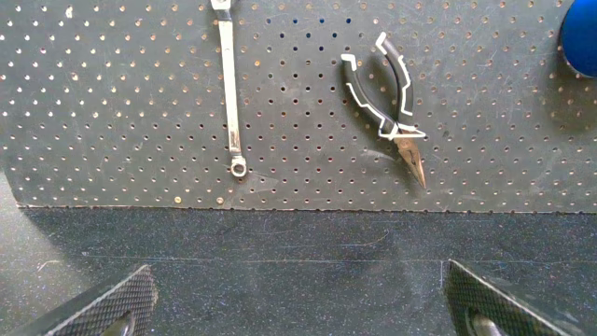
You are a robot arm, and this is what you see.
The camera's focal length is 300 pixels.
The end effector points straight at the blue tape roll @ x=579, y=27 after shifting 24.6 centimeters right and 6.7 centimeters up.
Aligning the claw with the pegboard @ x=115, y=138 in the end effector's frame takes 21.8 centimeters left and 4.8 centimeters down.
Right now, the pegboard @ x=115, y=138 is 32.6 centimeters from the gripper tips.
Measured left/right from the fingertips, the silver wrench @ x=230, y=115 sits 8.1 centimeters left.
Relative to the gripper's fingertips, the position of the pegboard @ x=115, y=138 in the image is higher.
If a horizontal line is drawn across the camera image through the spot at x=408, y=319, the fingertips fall above it.
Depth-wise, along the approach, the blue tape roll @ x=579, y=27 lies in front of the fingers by 24.9 centimeters.
